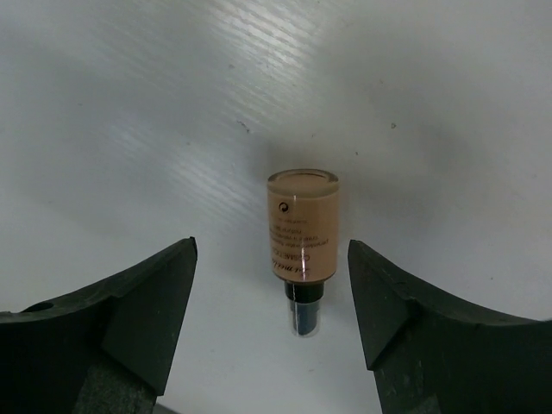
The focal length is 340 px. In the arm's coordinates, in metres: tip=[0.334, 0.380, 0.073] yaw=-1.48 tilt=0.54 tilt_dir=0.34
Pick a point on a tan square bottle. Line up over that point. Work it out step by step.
Tan square bottle: at (304, 196)
Spot straight below the gripper: (277, 231)
Error right in the image ~ 0.013 m
Error up in the image ~ 0.019 m
Image right, in the arm's axes = (cos(yaw), sin(yaw)) = (cos(-1.48), sin(-1.48)) = (0.091, -0.996)
Image up, in the arm's axes = (-sin(yaw), cos(yaw)) = (0.996, 0.091)
Move = error right * image right + error up * image up = 0.013 * (0.091, -0.996) + 0.019 * (0.996, 0.091) = (0.020, -0.011) m
Goal = tip + move = (0.334, 0.380) + (0.020, -0.011) = (0.354, 0.369) m
Distance to move = sqrt(0.020**2 + (-0.011)**2) = 0.023 m
Lined up before moving (within 0.02 m)? 0.023 >= 0.02, so no
